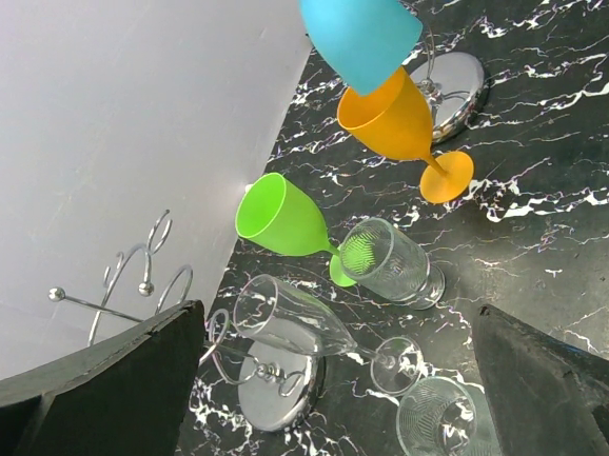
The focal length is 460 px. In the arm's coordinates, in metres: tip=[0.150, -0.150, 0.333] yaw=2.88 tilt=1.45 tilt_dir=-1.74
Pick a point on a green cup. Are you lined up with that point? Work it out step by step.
Green cup: pixel (278, 220)
Where the gripper would land, going straight down: (583, 442)
Gap right in the image ≈ -0.213 m
Gap up in the image ≈ 0.224 m
Image right, in the arm's axes = (cos(yaw), sin(yaw)) = (cos(2.88), sin(2.88)) = (-0.966, 0.259)
Image up, in the arm's axes = (-sin(yaw), cos(yaw)) = (-0.259, -0.966)
Move = gap right × image right + gap up × image up = -0.213 × (-0.966, 0.259) + 0.224 × (-0.259, -0.966) = (0.148, -0.272) m
Target = tip + move = (0.150, -0.150) + (0.148, -0.272) = (0.298, -0.422) m
Length of the move = √(0.148² + (-0.272)²) = 0.310 m
Lined up (within 0.02 m)? 0.310 ≥ 0.02, so no
